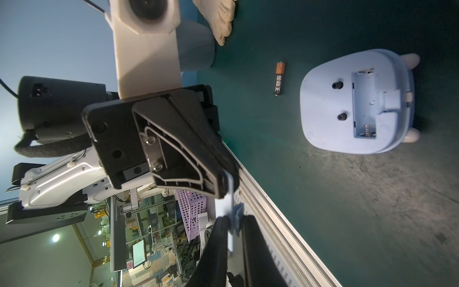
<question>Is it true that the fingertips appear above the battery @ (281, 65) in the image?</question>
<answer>No.</answer>
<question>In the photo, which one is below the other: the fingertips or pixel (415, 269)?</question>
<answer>In the photo, pixel (415, 269) is below the fingertips.</answer>
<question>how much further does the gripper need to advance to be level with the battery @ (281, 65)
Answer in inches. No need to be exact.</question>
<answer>Roughly 8 in ahead of the tips.</answer>
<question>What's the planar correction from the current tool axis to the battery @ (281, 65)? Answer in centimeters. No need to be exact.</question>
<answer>It's 7 cm right and 7 cm up.</answer>
